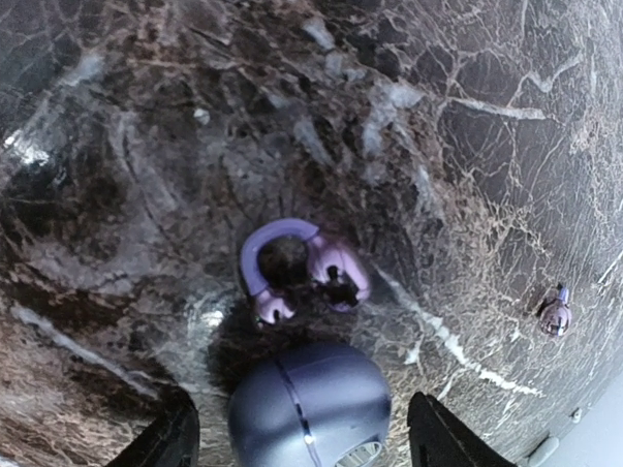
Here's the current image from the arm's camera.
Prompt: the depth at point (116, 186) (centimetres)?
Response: 6.0 cm.

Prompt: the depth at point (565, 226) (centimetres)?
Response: 12.8 cm.

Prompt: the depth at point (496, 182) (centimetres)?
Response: 9.8 cm.

